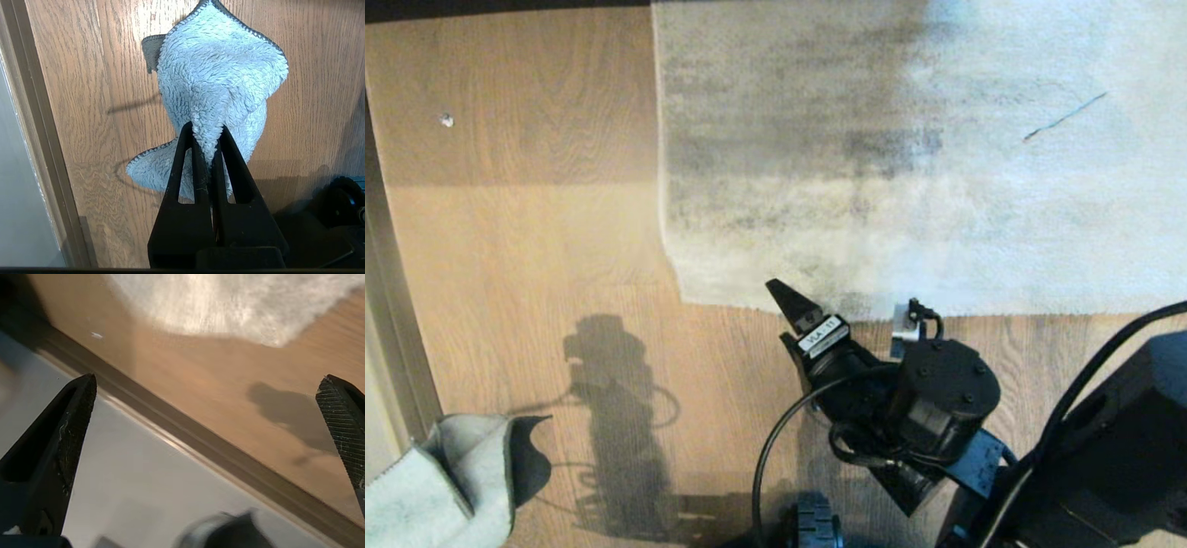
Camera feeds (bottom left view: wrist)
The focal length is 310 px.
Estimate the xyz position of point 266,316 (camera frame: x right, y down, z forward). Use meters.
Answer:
(0.073, -0.081, 0.255)

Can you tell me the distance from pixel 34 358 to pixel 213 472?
0.458 m

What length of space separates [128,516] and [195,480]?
6.43 inches

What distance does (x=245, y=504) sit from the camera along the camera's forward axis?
0.691 m

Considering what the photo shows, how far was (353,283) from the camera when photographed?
186 millimetres

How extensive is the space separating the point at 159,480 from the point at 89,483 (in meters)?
0.150

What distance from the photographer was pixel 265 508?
2.278 ft

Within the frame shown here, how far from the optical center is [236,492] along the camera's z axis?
0.694 metres

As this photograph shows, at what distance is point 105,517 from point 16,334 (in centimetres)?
42.8

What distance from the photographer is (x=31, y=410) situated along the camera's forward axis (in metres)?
0.607

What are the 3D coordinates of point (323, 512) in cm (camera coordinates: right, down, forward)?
(32.4, 23.1, 68.7)

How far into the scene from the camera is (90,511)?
63.9cm

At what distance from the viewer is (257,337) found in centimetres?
29.5

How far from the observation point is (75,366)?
643 mm

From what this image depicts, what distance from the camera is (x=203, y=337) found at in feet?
1.193

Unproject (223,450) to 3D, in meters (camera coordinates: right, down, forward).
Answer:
(0.093, 0.090, 0.691)

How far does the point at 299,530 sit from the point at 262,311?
602 millimetres
